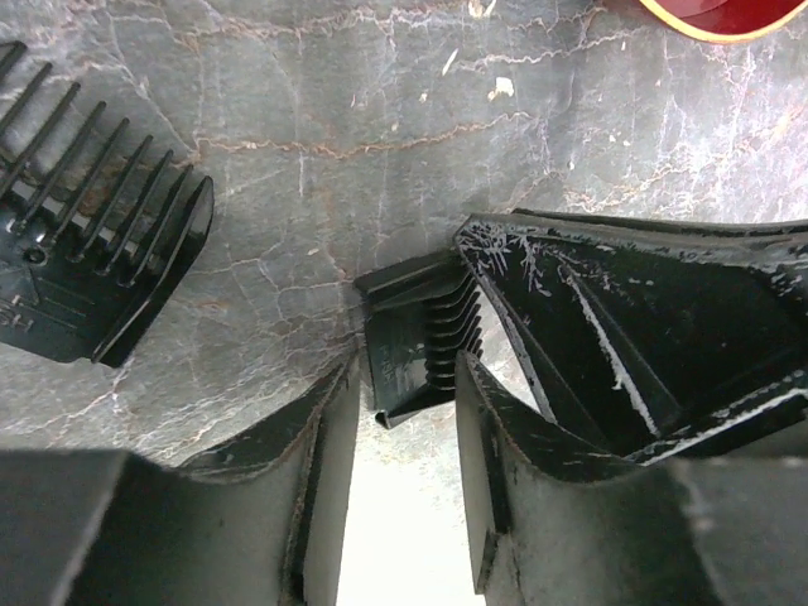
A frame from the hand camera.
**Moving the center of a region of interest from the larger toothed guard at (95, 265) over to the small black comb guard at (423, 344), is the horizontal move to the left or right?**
Right.

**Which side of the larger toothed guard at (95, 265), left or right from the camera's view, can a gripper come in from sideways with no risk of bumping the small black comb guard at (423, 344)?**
Left.

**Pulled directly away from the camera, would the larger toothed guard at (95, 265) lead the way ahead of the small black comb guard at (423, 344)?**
No.

